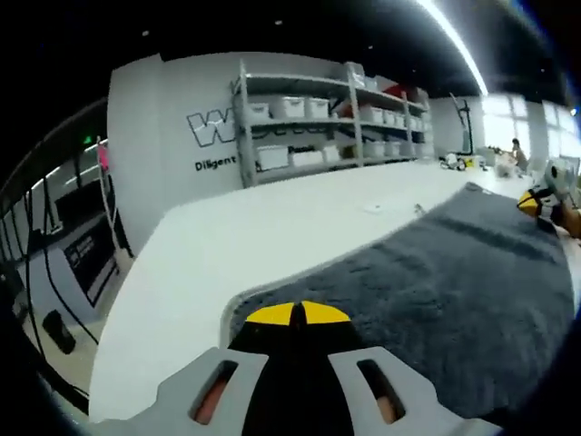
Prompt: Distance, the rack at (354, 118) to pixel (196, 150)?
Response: About 2.119 metres.

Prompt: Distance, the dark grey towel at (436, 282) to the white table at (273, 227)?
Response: About 0.282 metres.

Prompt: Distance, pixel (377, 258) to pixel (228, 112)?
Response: About 2.608 metres.

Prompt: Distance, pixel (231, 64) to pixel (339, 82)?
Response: About 1.519 metres.

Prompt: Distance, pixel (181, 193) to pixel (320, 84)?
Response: About 2.285 metres.

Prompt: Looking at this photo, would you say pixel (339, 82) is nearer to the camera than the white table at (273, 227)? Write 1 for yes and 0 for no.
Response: 0

